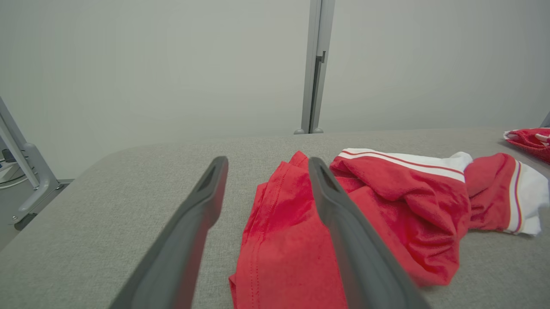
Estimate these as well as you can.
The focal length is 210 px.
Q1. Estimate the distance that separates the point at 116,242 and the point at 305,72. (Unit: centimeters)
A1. I'd say 65.0 centimeters.

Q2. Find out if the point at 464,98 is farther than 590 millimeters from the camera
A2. yes

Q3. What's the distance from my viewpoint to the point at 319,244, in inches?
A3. Depth: 7.8 inches.

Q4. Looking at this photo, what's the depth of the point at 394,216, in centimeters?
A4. Roughly 22.7 centimeters from the viewpoint.

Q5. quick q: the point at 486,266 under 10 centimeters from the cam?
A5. no

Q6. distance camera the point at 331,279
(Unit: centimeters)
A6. The depth is 18.2 centimeters.

